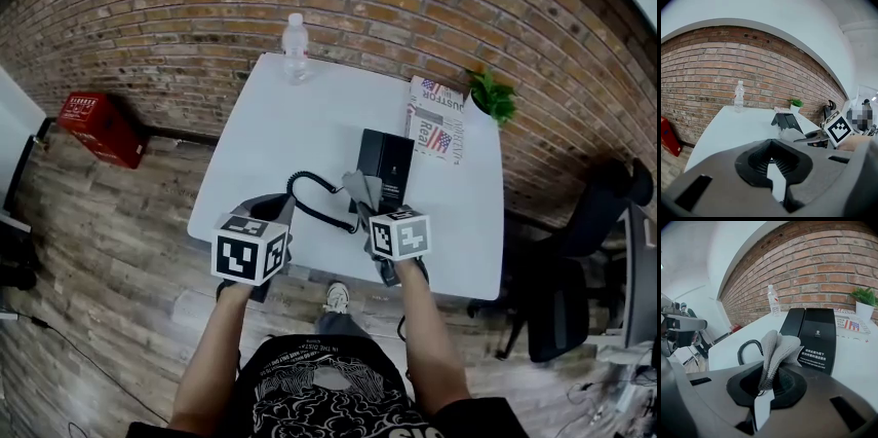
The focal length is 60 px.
Question: Give the depth of the cloth at [776, 348] relative to the camera.
Answer: 10.3cm

Question: Along the viewing direction, how far away is the spot at pixel [711, 331]?
Answer: 195.4cm

Question: Which sits in front relative to the camera, the spot at pixel [723, 358] or the spot at pixel [767, 384]?
Answer: the spot at pixel [767, 384]

Question: What's the spatial distance between the spot at pixel [740, 334] and the cloth at [776, 348]?
Answer: 31.7cm

Question: Under 60cm from the camera, the spot at pixel [740, 334]?
Answer: yes

